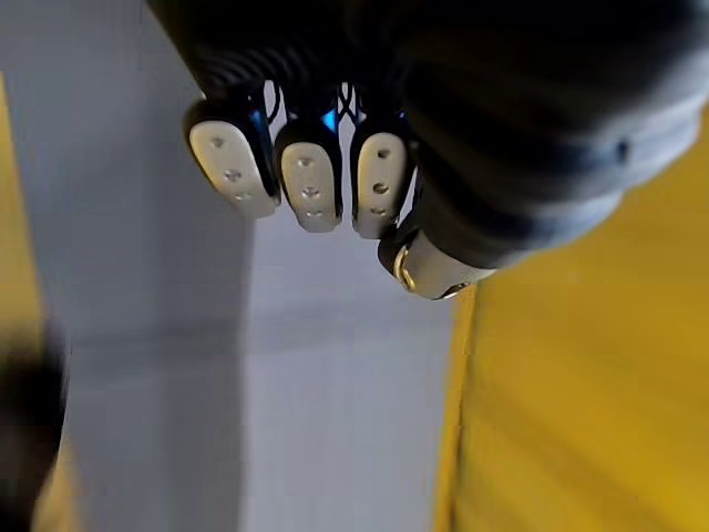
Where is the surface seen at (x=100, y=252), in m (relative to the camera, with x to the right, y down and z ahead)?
(-0.462, -0.039, 0.586)

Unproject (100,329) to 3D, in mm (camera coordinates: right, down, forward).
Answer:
(-478, 100, 606)

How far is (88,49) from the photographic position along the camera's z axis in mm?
525

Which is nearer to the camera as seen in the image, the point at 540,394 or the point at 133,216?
the point at 133,216

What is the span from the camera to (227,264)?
2.302 ft

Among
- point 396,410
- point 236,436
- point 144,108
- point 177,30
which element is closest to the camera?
point 177,30

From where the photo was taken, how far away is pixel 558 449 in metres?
0.885

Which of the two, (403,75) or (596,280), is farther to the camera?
(596,280)

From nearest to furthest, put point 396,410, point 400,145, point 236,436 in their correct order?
point 400,145 < point 236,436 < point 396,410

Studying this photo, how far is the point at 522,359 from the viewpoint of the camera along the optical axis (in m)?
0.944

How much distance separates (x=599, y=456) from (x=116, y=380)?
1085 mm

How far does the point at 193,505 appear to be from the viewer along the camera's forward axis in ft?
2.438

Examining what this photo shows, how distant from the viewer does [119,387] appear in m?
0.636

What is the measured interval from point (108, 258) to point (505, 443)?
3.607 feet

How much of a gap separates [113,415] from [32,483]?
47.9cm

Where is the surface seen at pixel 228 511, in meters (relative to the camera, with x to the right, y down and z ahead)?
(-0.321, 0.561, 0.790)

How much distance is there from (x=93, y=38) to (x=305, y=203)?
689 millimetres

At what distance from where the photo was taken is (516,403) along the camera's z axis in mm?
963

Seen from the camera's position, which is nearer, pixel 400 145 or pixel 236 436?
pixel 400 145

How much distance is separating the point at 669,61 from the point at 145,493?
94.4cm

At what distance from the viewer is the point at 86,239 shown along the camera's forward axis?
57.4 centimetres

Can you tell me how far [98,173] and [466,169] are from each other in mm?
699

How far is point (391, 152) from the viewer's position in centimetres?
8.3
